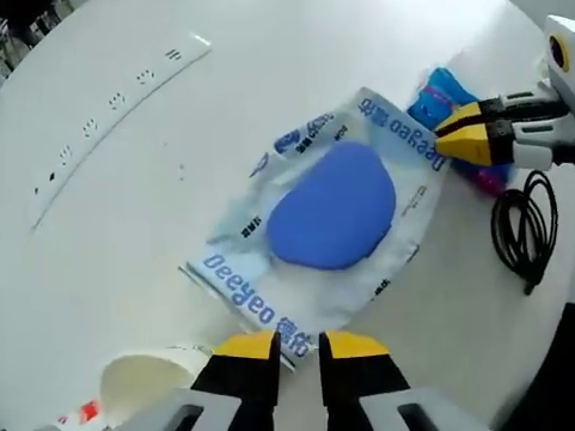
Input: Does a 8 inches opening suffice to grasp the white wipes packet across its width? Answer yes or no.
Output: Yes
Input: How far from the camera would you say the white wipes packet is in inches?
Output: The distance between the camera and the white wipes packet comes out to 7.3 inches.
Input: Can you tell how far the blue tissue pack is from the camera in inches?
Output: The blue tissue pack is at a depth of 8.4 inches.
Input: Which is more close to camera, the round white table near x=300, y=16 or the long white power strip?
Output: Between the round white table and the long white power strip, the one more in the foreground is the long white power strip.
